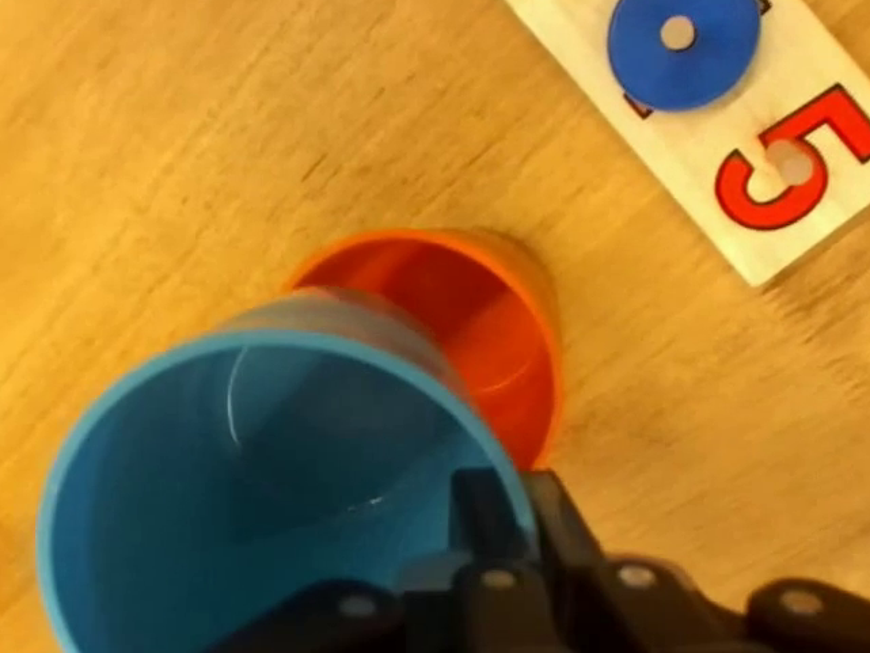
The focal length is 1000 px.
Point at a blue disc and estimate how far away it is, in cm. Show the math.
Position in the image: (650, 63)
Endpoints: (610, 16), (756, 54)
Size in the image = √((756 - 610)² + (54 - 16)²) = 151 px
Real size ≈ 3.8 cm
Distance from the camera = focal length × real size / size in the image = 1000 × 3.8 / 151 = 25.2 cm
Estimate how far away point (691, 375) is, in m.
0.305
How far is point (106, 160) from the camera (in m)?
0.344
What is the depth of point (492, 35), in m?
0.292
